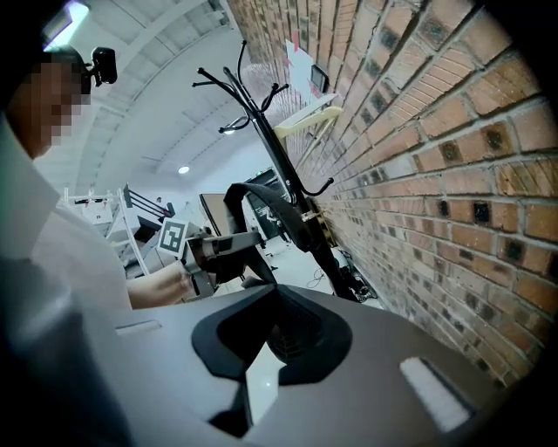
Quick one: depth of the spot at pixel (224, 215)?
211.7 cm.
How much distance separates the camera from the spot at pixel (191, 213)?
185.0 cm.
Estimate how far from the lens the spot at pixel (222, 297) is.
8.1 cm.
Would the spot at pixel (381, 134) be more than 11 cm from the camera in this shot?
Yes.
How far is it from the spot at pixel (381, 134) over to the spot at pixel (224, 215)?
221.0 cm.
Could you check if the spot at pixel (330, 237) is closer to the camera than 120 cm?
No.
